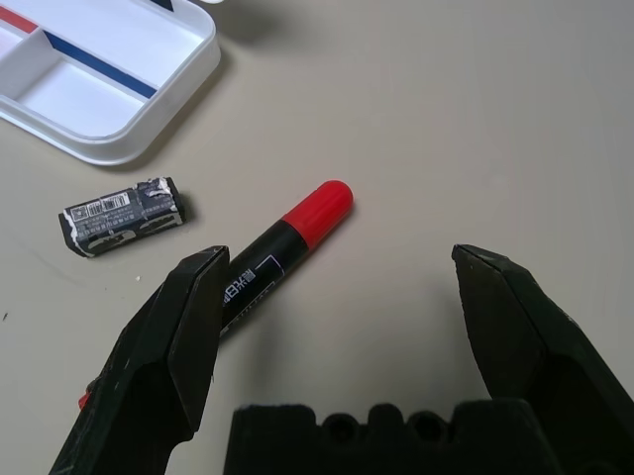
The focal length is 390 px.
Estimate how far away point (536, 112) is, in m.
0.199
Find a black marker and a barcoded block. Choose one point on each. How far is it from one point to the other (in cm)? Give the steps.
Black marker: at (272, 259), depth ~ 14.9 cm
Barcoded block: at (122, 216), depth ~ 14.7 cm
Offset across the image ~ 5.9 cm
Depth offset = 14.9 - 14.7 = 0.2 cm
Distance = sqrt(offset across the image**2 + depth offset**2) = sqrt(5.9**2 + 0.2**2) = 5.9 cm
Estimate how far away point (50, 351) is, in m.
0.134
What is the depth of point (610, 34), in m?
0.229
